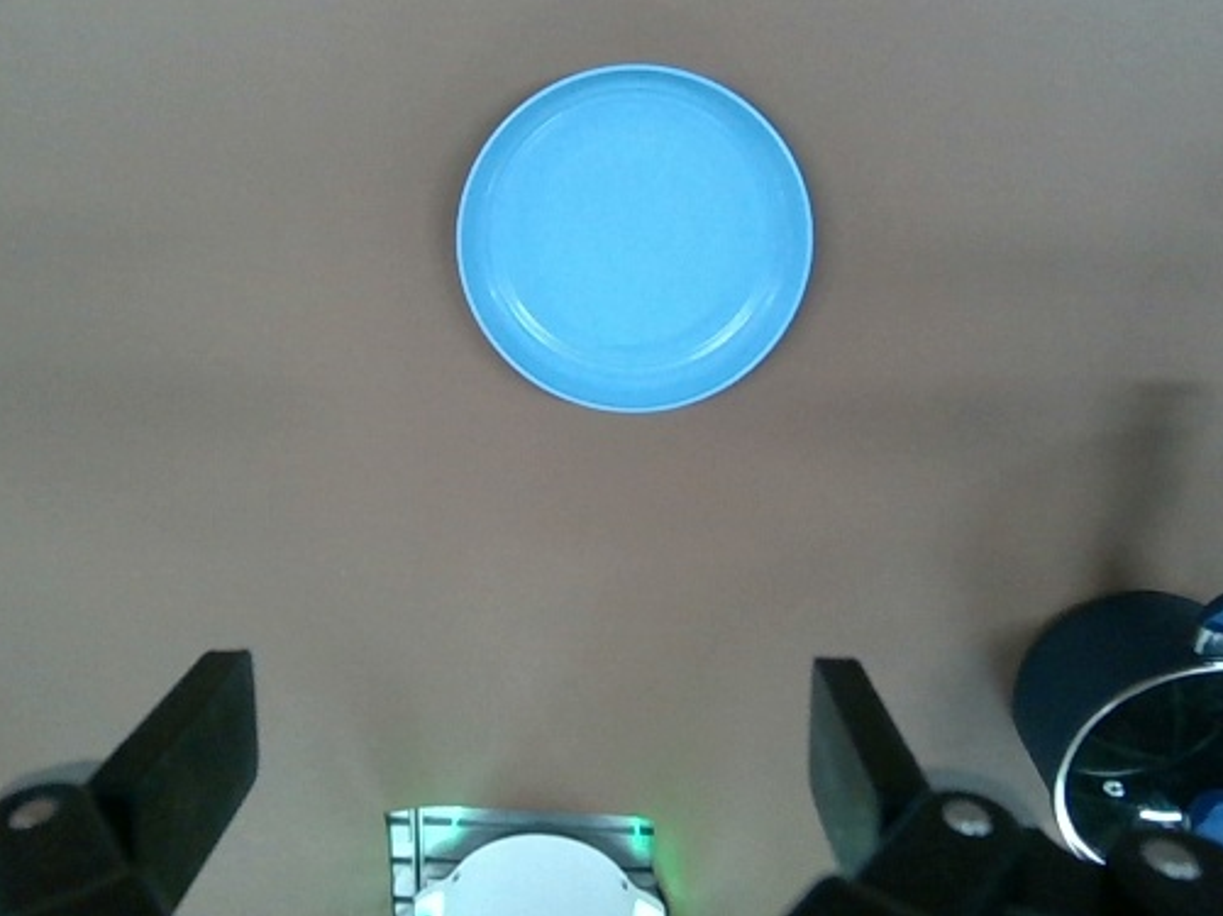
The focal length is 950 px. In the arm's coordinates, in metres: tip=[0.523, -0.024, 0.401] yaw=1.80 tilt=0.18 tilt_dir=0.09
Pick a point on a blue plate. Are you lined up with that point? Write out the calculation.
Blue plate: at (633, 221)
Spot straight below the gripper: (595, 237)
Gap right in the image ~ 0.022 m
Gap up in the image ~ 0.009 m
Image right, in the arm's axes = (cos(yaw), sin(yaw)) = (cos(1.80), sin(1.80)) = (-0.227, 0.974)
Image up, in the arm's axes = (-sin(yaw), cos(yaw)) = (-0.974, -0.227)
Move = gap right * image right + gap up * image up = 0.022 * (-0.227, 0.974) + 0.009 * (-0.974, -0.227) = (-0.014, 0.019) m
New position = tip + move = (0.523, -0.024) + (-0.014, 0.019) = (0.509, -0.005) m
Distance to move = sqrt((-0.014)**2 + 0.019**2) = 0.024 m
Lined up (within 0.02 m)? 0.024 >= 0.02, so no
